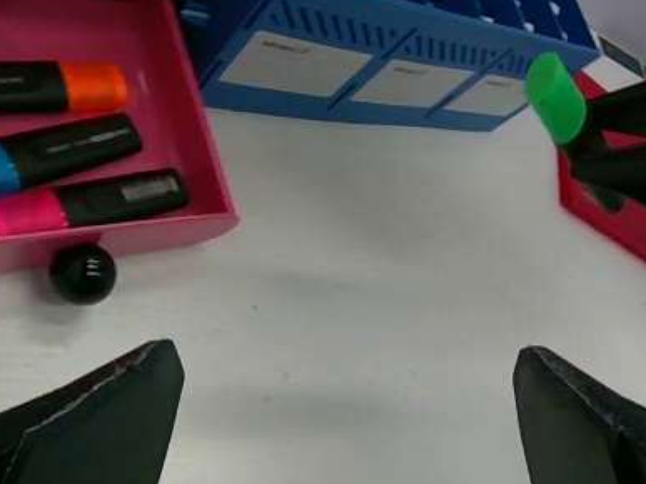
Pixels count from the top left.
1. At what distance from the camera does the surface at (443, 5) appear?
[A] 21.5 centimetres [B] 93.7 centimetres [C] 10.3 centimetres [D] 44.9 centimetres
D
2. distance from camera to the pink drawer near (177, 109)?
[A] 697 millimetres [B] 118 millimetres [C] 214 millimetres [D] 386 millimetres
D
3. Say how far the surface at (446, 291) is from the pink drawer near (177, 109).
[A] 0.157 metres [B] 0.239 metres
B
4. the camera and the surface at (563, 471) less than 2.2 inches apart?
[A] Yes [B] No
B
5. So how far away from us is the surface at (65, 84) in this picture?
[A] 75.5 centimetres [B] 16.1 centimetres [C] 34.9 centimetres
C
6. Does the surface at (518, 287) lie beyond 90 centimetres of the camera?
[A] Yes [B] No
B
